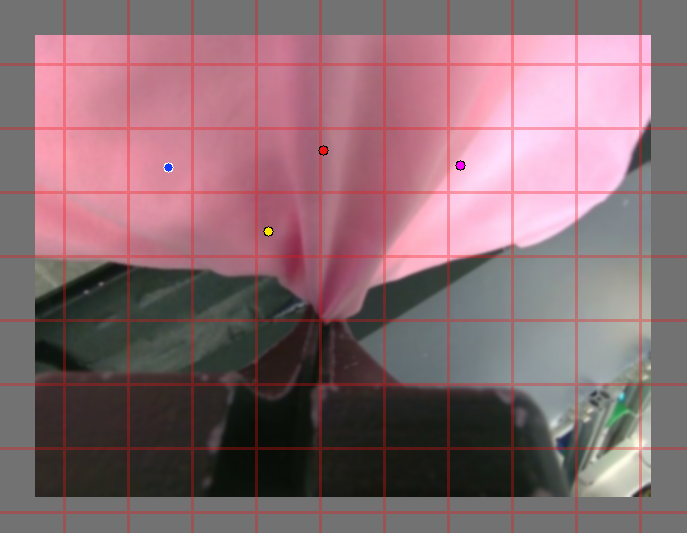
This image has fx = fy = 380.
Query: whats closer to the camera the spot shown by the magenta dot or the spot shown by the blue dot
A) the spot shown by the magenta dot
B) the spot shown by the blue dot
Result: B
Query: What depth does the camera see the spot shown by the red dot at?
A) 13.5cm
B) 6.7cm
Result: A
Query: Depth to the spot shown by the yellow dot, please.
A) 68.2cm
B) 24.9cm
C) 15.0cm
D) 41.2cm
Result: C
